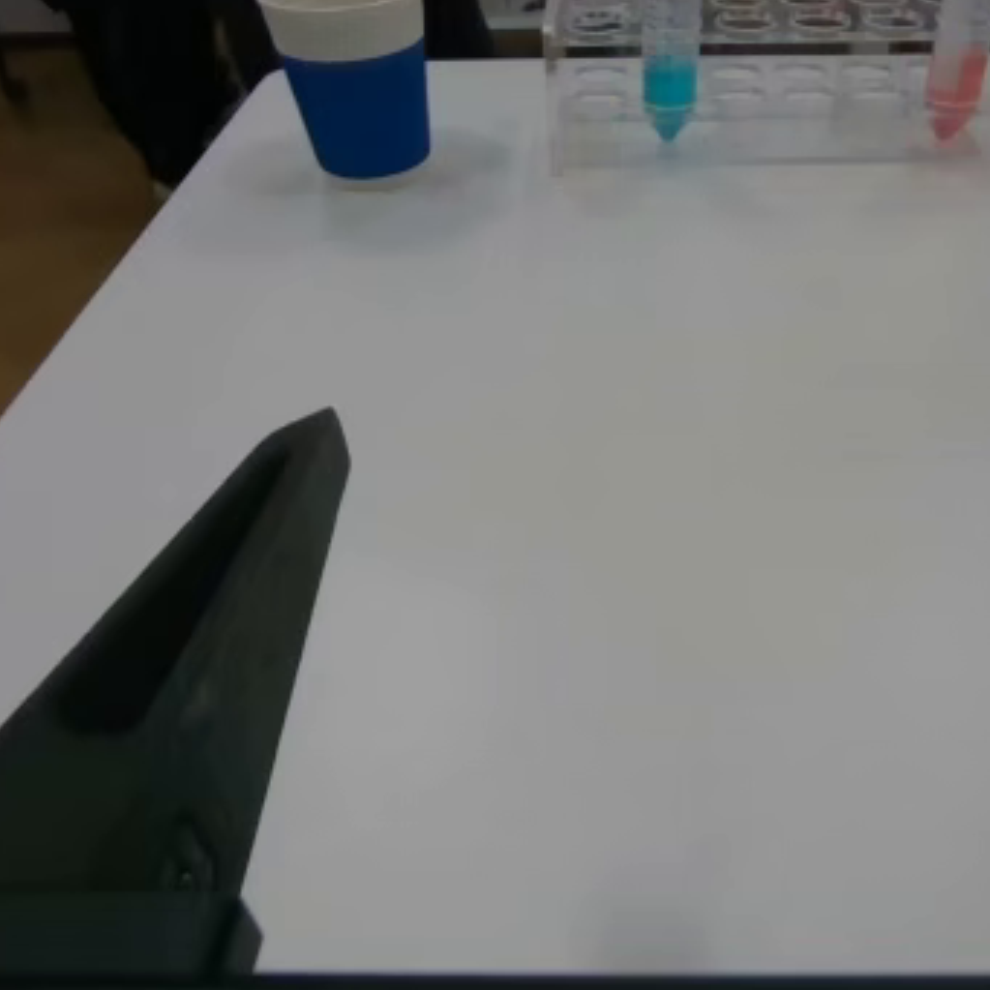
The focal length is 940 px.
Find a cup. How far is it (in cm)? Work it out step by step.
Position in the image: (352, 62)
Edges: (287, 75), (426, 67)
Span in pixels = √((426 − 287)² + (75 − 67)²) = 139 px
Actual span ≈ 6.4 cm
Depth = focal length × actual span ÷ span in pixels = 940 × 6.4 ÷ 139 = 43.3 cm
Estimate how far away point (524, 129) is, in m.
0.532
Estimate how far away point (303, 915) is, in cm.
22.1
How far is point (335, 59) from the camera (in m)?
0.425
